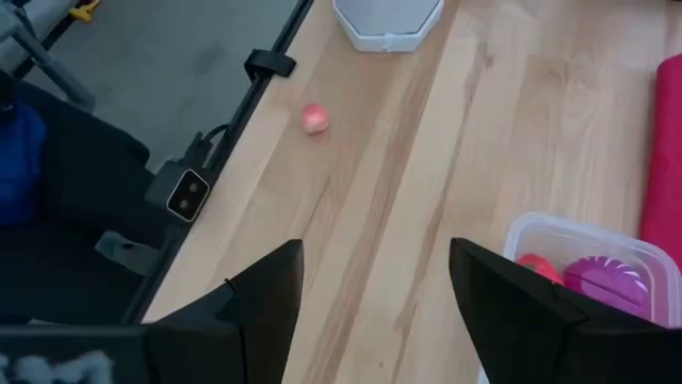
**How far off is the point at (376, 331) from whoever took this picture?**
~29.8 centimetres

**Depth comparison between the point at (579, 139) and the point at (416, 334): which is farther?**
The point at (579, 139)

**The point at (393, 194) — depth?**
~34.5 centimetres

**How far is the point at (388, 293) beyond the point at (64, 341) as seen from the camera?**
~27.5 centimetres

